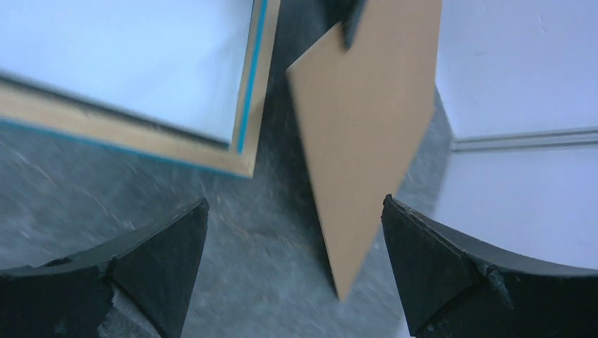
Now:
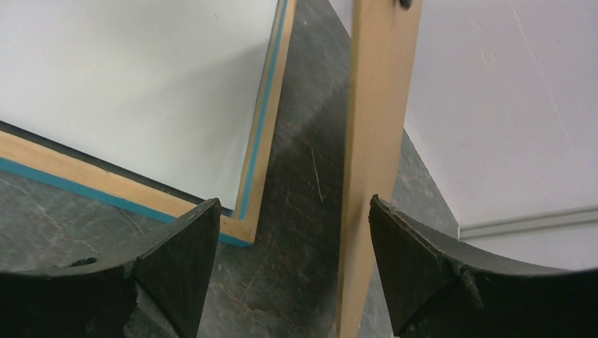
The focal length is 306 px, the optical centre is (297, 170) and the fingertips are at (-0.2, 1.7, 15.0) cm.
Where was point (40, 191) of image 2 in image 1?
[18, 140]
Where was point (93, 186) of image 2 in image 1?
[72, 129]
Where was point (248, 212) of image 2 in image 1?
[246, 145]
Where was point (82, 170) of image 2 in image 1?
[56, 113]
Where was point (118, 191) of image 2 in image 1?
[102, 133]
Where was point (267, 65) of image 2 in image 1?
out of view
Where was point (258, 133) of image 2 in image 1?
[255, 52]
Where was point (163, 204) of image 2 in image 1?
[155, 144]
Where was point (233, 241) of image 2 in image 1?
[232, 174]
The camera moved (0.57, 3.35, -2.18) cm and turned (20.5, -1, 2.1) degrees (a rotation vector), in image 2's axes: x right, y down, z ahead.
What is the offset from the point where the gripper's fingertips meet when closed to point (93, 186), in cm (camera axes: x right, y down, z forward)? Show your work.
In image 1: (72, 129)
Lens distortion: small
Without the rotation = (72, 129) rotated by (-20.5, 1, -2.1) degrees = (76, 248)
Disparity in y = 248 - 186 = 62 px
Pixels from centre = 248 - 170 = 78 px
Depth = (focal length · move down - pixels from centre · move ahead) / disparity = (306 · 3.35 - 78 · (-2.18)) / 62 = (1025.1 - (-170.04)) / 62 = 1195.14 / 62 = 19.3 cm
Right of the camera ≈ -13.0 cm
Down from the camera ≈ 1.0 cm
From the fingertips = (right, down, depth) - fingertips = (-13.0, 1.0, 19.3) - (-0.2, 1.7, 15.0) = (-12.8, -0.7, 4.3) cm
If I closed now, would that point be between the fingertips? no
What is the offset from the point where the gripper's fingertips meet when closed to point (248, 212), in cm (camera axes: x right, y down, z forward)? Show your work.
In image 1: (246, 145)
Lens distortion: small
Without the rotation = (246, 145) rotated by (-20.5, 1, -2.1) degrees = (251, 259)
Disparity in y = 259 - 212 = 47 px
Pixels from centre = 259 - 170 = 89 px
Depth = (focal length · move down - pixels from centre · move ahead) / disparity = (306 · 3.35 - 89 · (-2.18)) / 47 = (1025.1 - (-194.02)) / 47 = 1219.12 / 47 = 25.9 cm
Right of the camera = (x - centre x) · depth / focal length = (248 - 297) · 25.9 / 306 = -4.1 cm
Down from the camera = (y - centre y) · depth / focal length = (212 - 170) · 25.9 / 306 = 3.6 cm
From the fingertips = (right, down, depth) - fingertips = (-4.1, 3.6, 25.9) - (-0.2, 1.7, 15.0) = (-3.9, 1.9, 10.9) cm
If I closed now, would that point be between the fingertips? no
